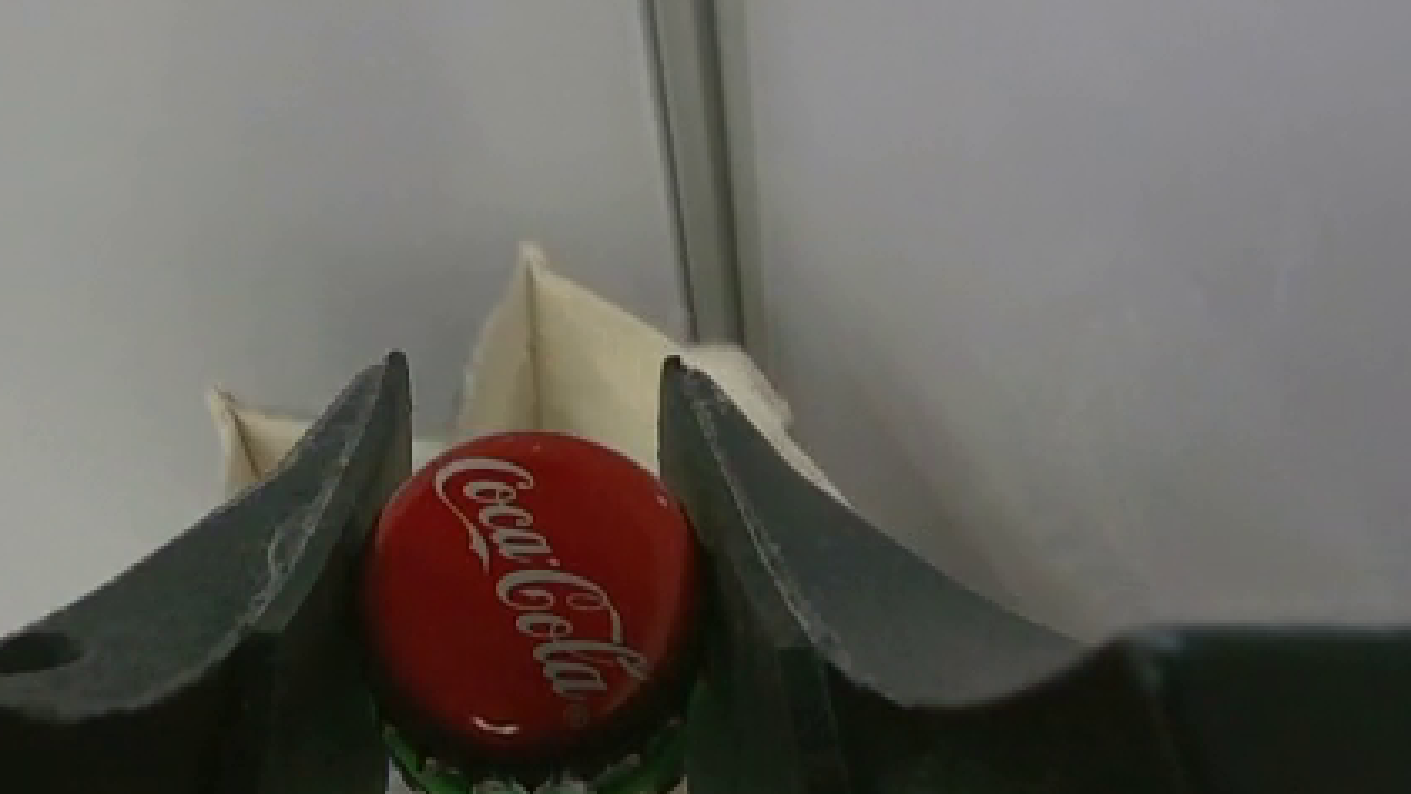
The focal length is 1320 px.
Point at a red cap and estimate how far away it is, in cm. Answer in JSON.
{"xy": [534, 581], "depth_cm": 9.8}
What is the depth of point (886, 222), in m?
0.40
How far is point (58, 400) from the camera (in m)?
0.52
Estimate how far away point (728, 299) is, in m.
0.57
